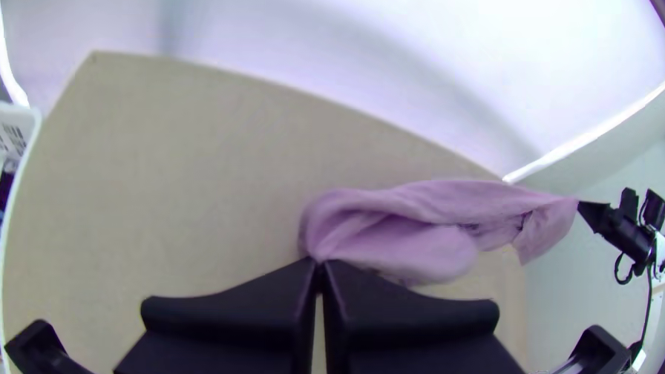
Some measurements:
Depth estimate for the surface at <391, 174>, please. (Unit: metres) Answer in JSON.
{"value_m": 0.452}
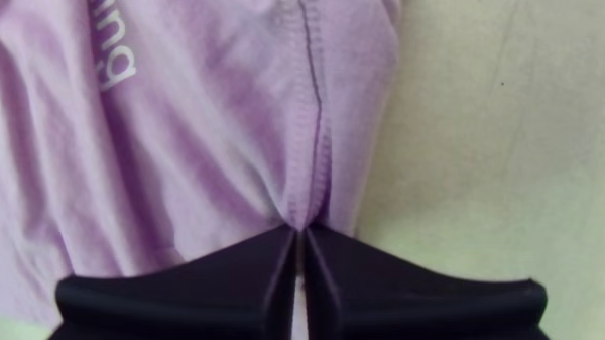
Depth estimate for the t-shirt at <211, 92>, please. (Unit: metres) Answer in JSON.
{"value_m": 0.096}
